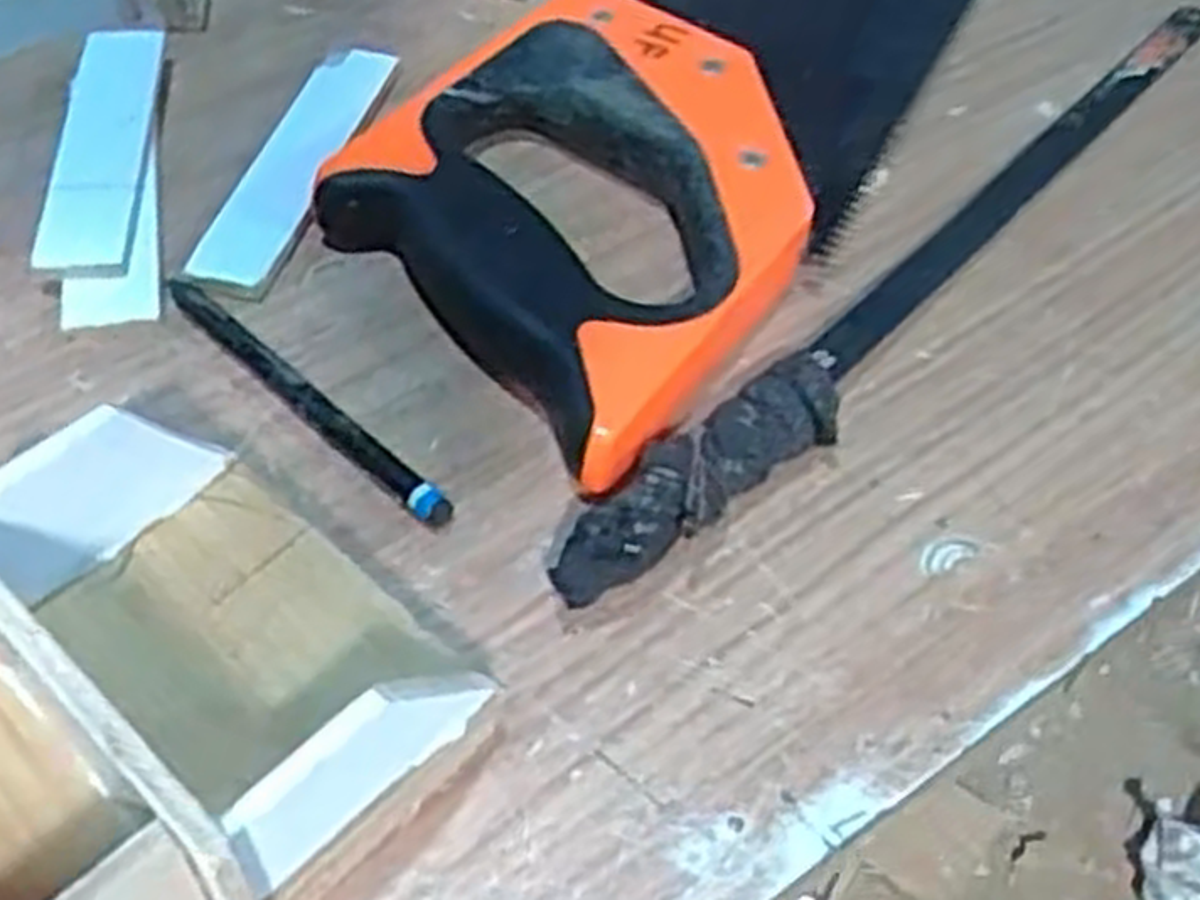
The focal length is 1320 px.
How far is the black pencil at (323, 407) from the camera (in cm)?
31.8
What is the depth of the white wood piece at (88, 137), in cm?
36.9
